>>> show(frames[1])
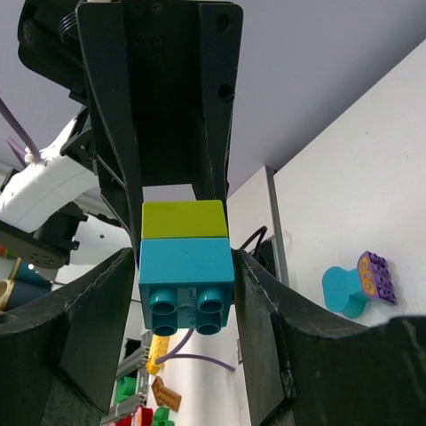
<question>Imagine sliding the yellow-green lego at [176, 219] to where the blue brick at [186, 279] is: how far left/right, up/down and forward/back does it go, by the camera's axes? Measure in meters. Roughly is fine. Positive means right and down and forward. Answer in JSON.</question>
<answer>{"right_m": 0.00, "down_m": 0.02, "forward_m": -0.02}</answer>
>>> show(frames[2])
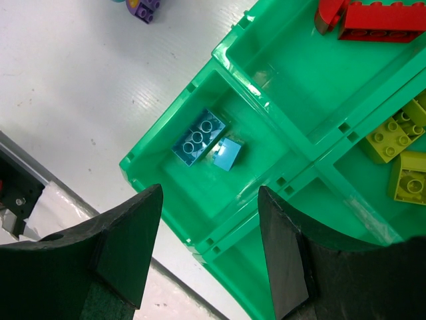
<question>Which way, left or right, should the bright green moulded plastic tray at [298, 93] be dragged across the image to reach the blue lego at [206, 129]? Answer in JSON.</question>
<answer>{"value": "left"}</answer>
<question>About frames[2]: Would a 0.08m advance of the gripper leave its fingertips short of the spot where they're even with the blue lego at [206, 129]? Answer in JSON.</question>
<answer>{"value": true}</answer>
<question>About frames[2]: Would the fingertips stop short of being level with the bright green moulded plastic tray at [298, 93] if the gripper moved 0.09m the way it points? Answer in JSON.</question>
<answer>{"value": true}</answer>
